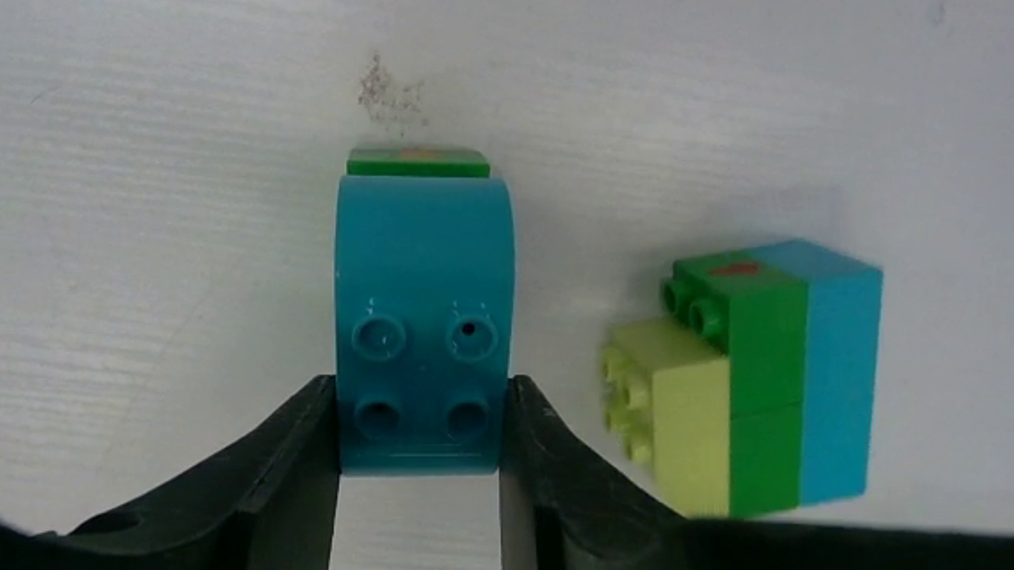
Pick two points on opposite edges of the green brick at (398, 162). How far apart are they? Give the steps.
Physical span: about 3.1 cm
Edge pixels: (348, 162), (487, 162)
Span in pixels = 487 - 348 = 139 px
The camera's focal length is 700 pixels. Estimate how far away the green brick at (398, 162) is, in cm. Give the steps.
Depth = focal length * physical span / span in pixels = 700 * 3.1 / 139 = 15.6 cm
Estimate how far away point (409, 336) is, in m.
0.13
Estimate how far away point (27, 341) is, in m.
0.17
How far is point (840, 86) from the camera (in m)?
0.17
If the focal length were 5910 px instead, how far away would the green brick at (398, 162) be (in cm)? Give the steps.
Depth = focal length * physical span / span in pixels = 5910 * 3.1 / 139 = 131.8 cm
